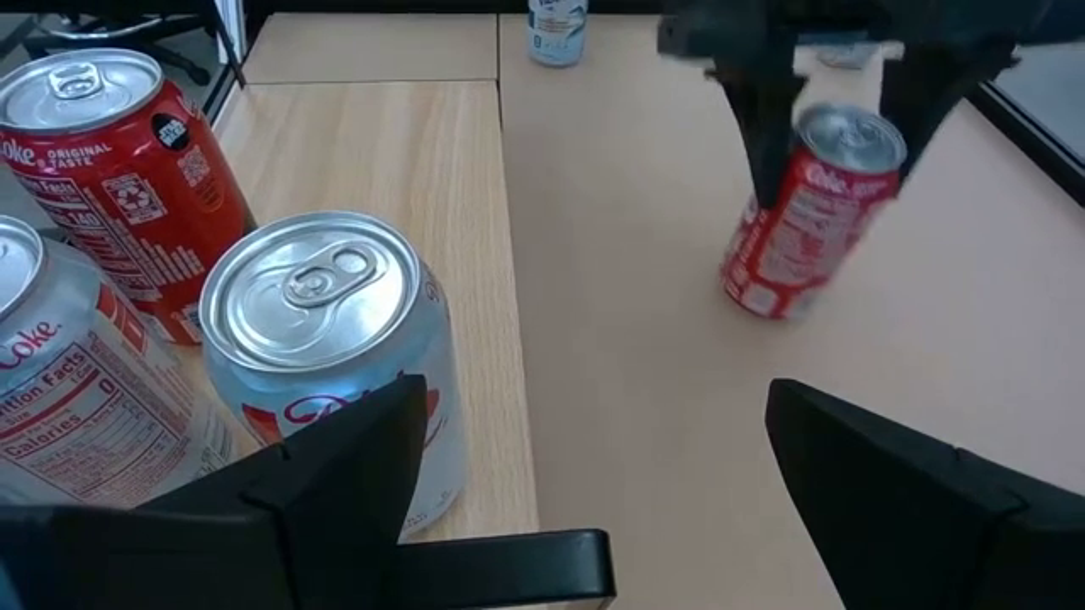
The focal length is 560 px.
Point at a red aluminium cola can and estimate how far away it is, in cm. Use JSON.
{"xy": [811, 207], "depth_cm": 29.1}
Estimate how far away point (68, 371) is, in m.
0.16
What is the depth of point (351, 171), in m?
0.38
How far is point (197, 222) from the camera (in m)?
0.23
